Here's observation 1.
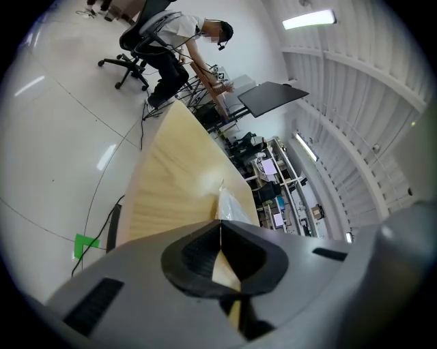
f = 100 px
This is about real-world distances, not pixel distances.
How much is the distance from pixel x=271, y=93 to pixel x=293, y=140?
They're about 3.51 metres apart.
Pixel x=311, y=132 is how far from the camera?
Roughly 2.65 metres from the viewpoint.
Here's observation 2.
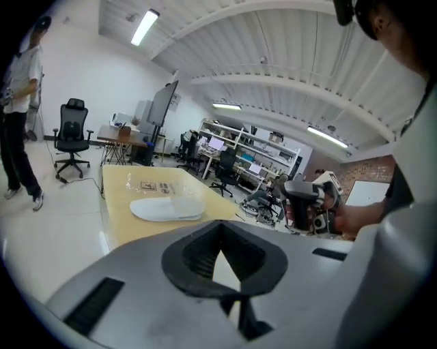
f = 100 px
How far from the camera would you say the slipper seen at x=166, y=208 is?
That's 0.36 metres.
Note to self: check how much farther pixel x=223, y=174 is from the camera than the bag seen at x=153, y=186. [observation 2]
Estimated 2.09 metres.
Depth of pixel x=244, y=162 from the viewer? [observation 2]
Somewhere near 3.61 metres.
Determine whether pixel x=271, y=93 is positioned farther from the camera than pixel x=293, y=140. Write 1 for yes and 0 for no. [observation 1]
0
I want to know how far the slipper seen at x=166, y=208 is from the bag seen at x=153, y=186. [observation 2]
About 0.18 metres.
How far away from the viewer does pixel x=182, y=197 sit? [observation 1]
Approximately 0.12 metres.
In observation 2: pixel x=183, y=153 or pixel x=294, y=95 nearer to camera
Pixel x=294, y=95 is in front.
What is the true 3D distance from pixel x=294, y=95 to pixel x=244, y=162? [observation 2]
That's roughly 2.50 metres.
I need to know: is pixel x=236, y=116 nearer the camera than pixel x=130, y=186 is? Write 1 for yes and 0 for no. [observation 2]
0
